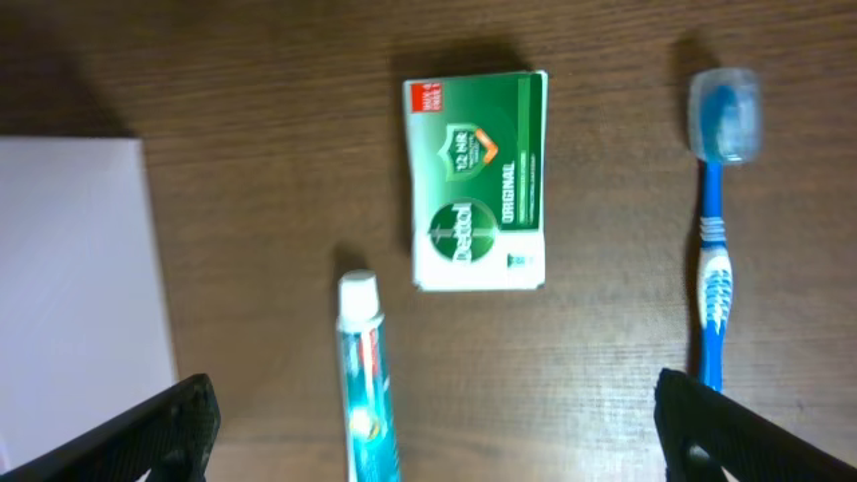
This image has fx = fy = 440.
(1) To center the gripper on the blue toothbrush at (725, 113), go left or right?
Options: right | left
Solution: right
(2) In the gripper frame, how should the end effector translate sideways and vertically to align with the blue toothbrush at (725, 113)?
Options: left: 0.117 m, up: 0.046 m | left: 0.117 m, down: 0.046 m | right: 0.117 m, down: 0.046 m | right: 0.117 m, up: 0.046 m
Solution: right: 0.117 m, up: 0.046 m
